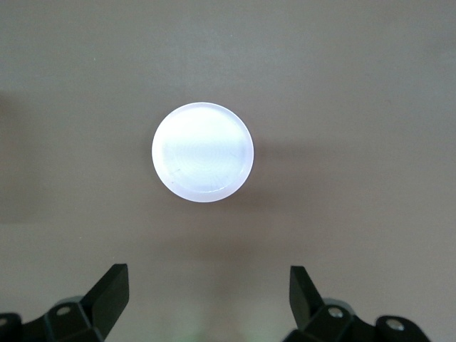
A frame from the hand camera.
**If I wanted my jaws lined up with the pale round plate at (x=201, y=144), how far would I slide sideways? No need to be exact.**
4 centimeters to the left.

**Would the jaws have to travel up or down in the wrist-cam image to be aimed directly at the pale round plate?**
Up.

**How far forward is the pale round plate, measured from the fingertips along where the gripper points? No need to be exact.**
Approximately 35 centimeters.

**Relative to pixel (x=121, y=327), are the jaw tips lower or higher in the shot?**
Higher.

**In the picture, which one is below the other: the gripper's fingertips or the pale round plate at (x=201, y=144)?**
The gripper's fingertips.

